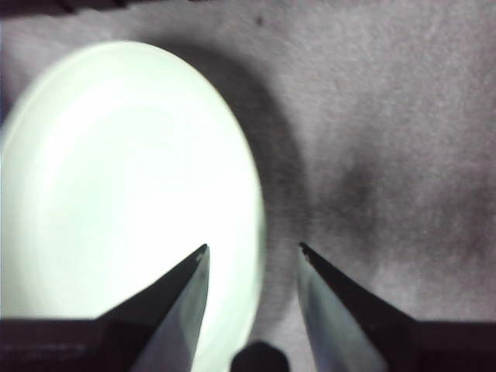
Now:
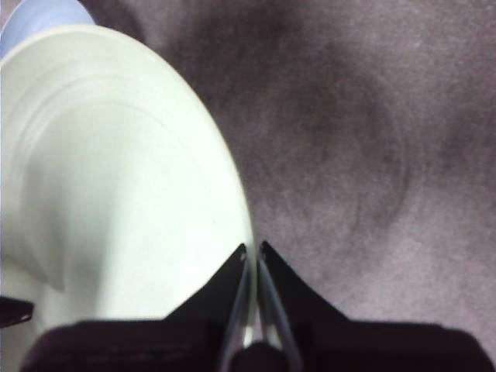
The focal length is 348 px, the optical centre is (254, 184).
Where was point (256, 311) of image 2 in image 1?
on the gripper
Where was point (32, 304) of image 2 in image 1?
out of view
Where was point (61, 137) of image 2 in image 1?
out of view
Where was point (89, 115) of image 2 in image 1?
out of view
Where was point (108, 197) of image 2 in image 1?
out of view
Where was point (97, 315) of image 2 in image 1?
out of view
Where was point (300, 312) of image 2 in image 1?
on the gripper
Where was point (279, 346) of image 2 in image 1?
on the gripper
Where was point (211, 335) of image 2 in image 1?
on the gripper
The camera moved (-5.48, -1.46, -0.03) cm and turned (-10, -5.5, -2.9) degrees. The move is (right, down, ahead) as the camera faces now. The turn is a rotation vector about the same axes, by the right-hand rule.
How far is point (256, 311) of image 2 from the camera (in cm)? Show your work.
Same point in image 1: it moves with the camera, so can't triangulate
Estimated depth ≈ 11.7 cm
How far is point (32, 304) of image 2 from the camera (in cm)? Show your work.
Same point in image 1: out of view, so can't triangulate
Estimated depth ≈ 19.5 cm
